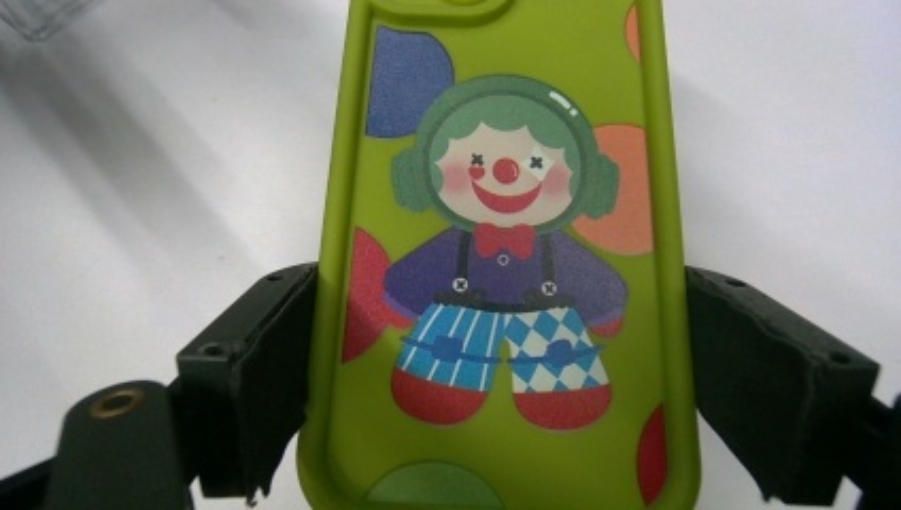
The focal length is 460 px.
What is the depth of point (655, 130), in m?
0.088
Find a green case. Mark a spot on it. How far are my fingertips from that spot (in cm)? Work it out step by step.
Where the fingertips would meet: at (486, 281), depth ≈ 11.2 cm
Green case: at (502, 398), depth ≈ 7.9 cm
Ahead = object depth - fingertip depth = 7.9 - 11.2 = -3.3 cm
Right of the fingertips ≈ 0.0 cm
Down from the fingertips ≈ 1.8 cm
Straight-line distance = √(ahead² + right² + down²) = √((-3.3)² + 0.0² + 1.8²) = 3.8 cm
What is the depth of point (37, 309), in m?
0.172
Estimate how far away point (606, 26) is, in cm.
9.4
